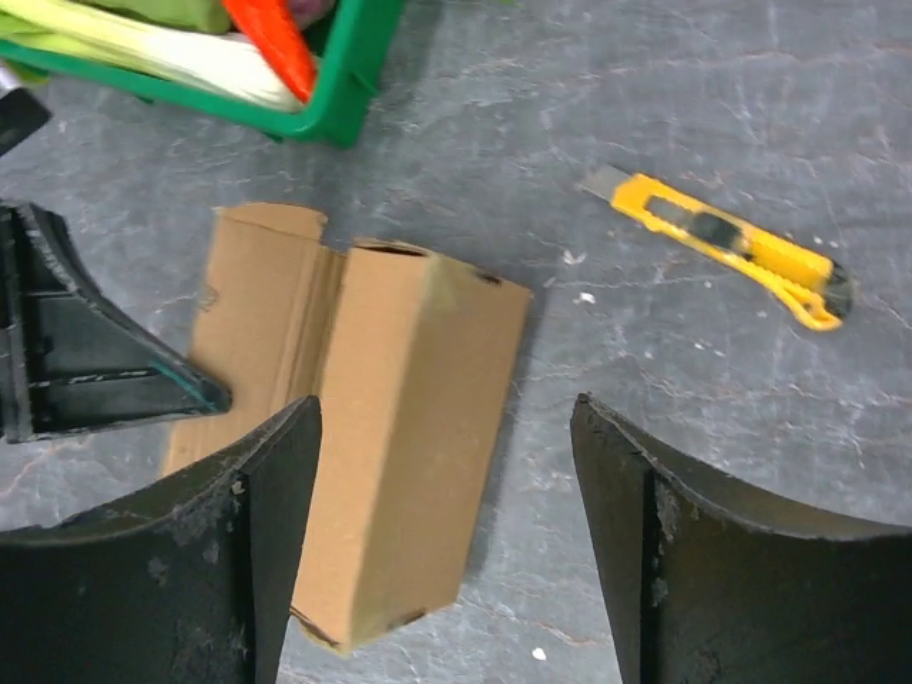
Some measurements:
<question>In camera-relative terms, what left/right, up/down and forward/back movement carries the yellow utility knife at (805, 278) to the position of the box at (403, 335)? A rough figure will do.</question>
<answer>8 inches left, 1 inch down and 1 inch back</answer>
<question>If the gripper's fingertips can go 19 inches, is the green vegetable tray at (349, 42) too far away to reach in a straight line?</question>
<answer>Nope</answer>
